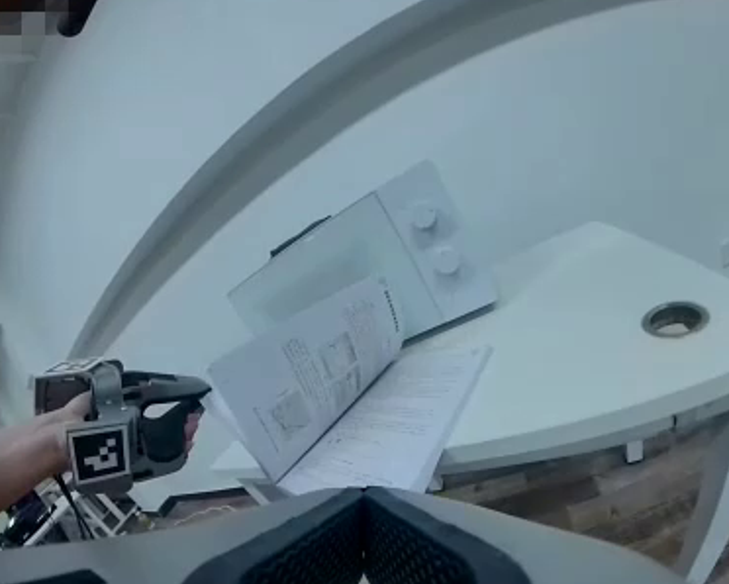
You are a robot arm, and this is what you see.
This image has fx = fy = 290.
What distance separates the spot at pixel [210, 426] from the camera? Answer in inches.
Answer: 59 inches
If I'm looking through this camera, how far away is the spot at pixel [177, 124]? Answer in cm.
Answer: 90 centimetres
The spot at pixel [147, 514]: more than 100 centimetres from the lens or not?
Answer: Yep
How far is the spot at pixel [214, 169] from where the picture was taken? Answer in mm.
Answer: 987 millimetres
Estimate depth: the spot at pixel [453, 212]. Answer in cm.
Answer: 43 centimetres
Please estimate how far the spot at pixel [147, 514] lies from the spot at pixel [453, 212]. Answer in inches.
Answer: 130 inches
